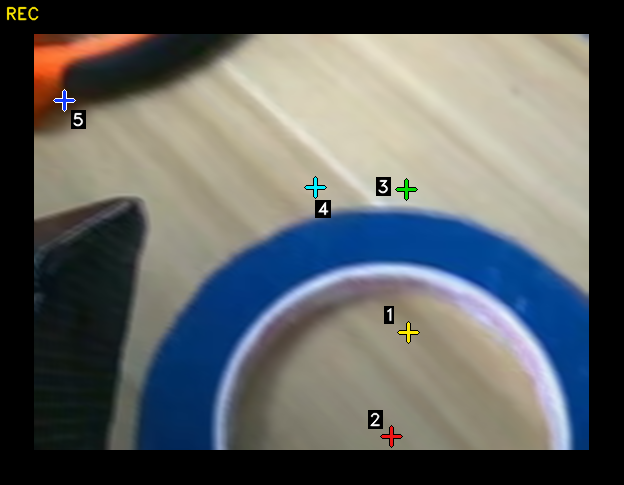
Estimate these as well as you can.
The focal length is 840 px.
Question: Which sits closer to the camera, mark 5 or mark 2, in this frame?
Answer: Mark 2

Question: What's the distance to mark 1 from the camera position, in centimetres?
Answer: 22.1 cm

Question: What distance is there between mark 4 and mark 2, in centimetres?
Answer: 7.7 cm

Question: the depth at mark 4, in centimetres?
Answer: 24.7 cm

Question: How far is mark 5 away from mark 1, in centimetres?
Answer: 13.2 cm

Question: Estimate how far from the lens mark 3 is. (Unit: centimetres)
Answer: 24.6 cm

